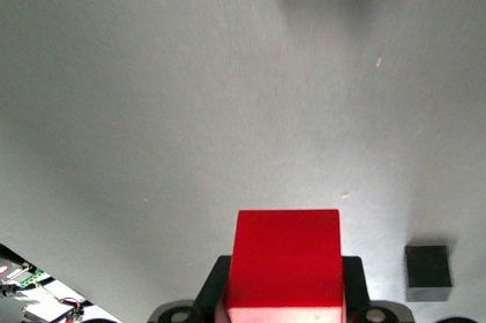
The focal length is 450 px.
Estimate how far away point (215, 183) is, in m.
0.291
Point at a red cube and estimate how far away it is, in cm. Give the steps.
Pixel: (286, 279)
Edges: (229, 279), (342, 279)
Size in the image = 342 - 229 = 113 px
Actual size ≈ 3.3 cm
Depth = focal length × actual size / size in the image = 450 × 3.3 / 113 = 13.1 cm
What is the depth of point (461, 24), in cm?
18.8
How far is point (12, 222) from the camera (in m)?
0.338
